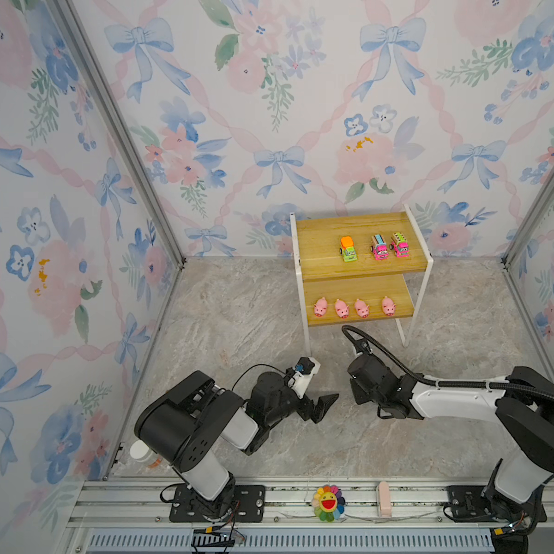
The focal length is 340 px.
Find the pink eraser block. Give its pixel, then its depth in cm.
(385, 506), 72.7 cm
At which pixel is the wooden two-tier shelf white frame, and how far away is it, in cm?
(364, 267), 75.3 cm
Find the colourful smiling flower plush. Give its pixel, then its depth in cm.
(328, 501), 75.2 cm
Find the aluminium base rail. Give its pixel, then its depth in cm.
(418, 524), 73.7 cm
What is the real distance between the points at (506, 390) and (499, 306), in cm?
67.2
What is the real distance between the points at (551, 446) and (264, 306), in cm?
83.0
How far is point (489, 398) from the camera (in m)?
0.51
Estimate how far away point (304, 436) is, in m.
0.85
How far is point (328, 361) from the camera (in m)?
0.98
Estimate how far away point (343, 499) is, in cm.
76.2
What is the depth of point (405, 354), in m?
0.99
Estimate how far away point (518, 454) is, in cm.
54.5
